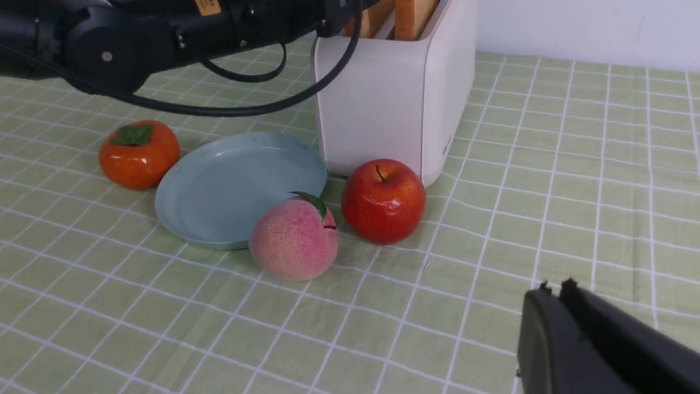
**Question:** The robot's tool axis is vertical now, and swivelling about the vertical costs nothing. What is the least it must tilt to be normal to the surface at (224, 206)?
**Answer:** 1°

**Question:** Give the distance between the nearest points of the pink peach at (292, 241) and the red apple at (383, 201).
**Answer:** 1 centimetre

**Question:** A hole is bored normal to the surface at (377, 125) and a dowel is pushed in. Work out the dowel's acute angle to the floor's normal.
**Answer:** 88°

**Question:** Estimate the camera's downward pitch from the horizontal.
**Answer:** 41°

